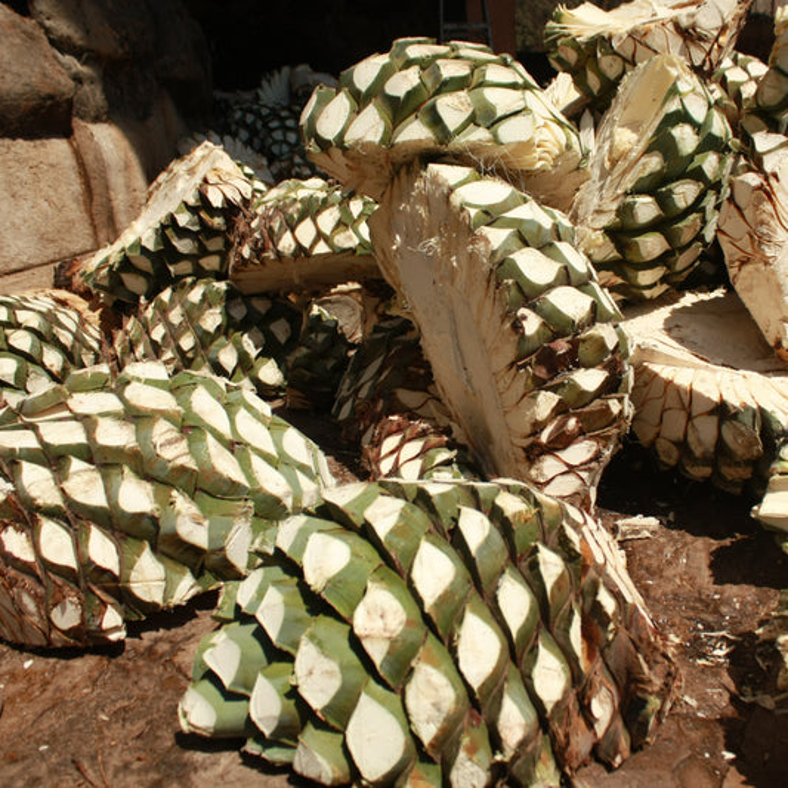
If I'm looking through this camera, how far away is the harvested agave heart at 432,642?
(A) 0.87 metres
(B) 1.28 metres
(B) 1.28 metres
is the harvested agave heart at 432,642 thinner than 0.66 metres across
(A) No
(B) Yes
(B) Yes
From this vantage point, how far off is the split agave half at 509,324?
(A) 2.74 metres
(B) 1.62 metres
(B) 1.62 metres
